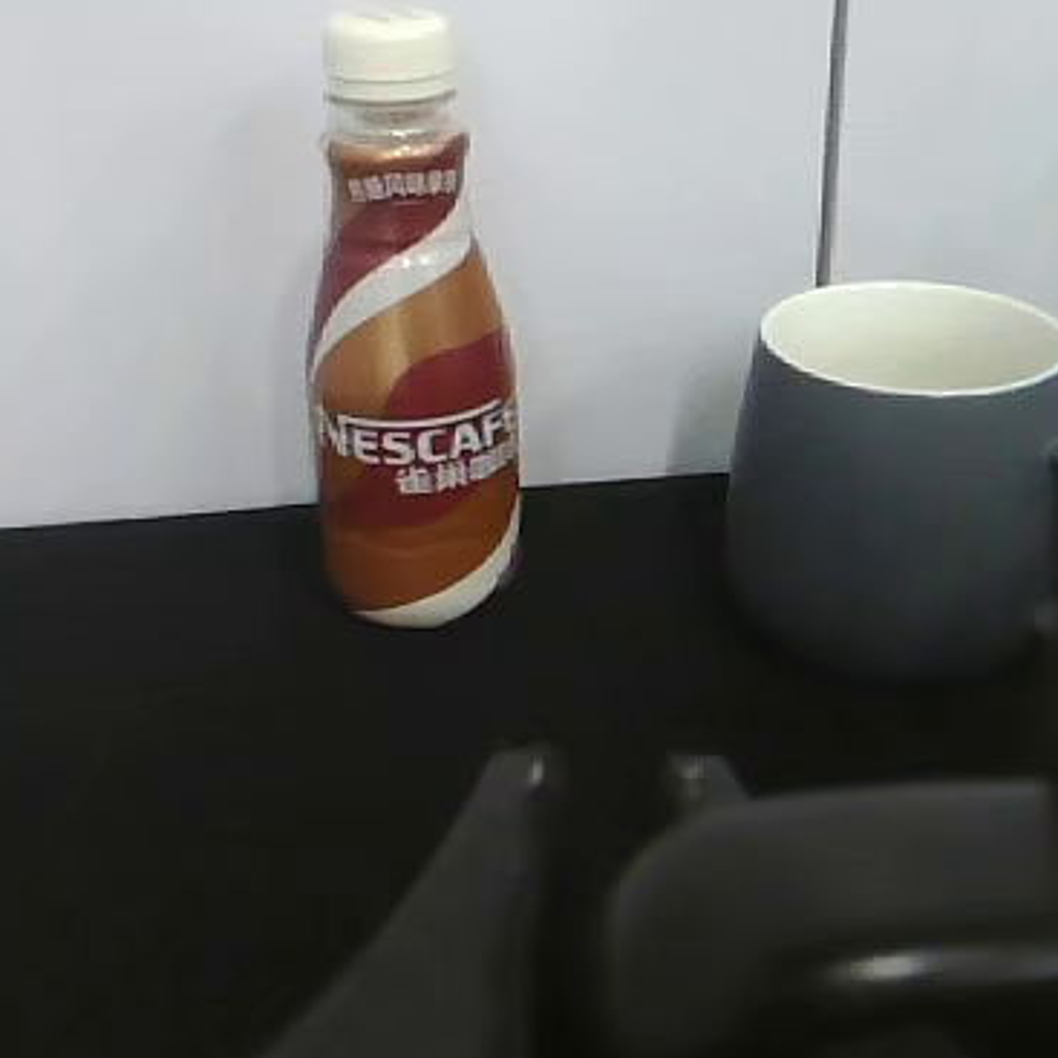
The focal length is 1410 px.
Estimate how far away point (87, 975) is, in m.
0.28
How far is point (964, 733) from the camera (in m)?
0.35
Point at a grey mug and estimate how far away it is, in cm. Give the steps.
Location: (909, 410)
Edges: (736, 437), (1053, 513)
Size in the image = sqrt((1053 - 736)^2 + (513 - 437)^2) = 326 px
Actual size ≈ 8.1 cm
Distance = focal length * actual size / size in the image = 1410 * 8.1 / 326 = 35.0 cm
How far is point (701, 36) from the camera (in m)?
0.41
